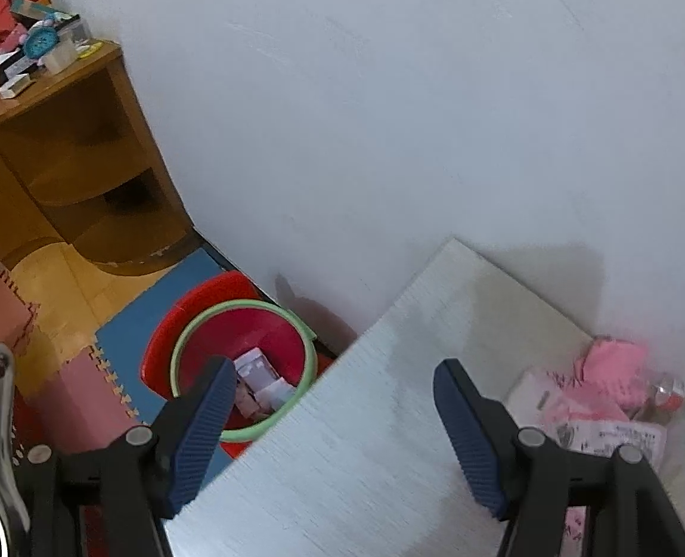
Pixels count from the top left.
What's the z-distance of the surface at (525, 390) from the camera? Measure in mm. about 275 mm
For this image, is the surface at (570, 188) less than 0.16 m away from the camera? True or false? false
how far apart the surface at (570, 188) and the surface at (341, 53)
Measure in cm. about 22.8 cm
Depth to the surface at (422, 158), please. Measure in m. about 0.319 m
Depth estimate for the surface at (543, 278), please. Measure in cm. about 30.7 cm
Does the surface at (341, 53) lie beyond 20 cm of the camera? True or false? true
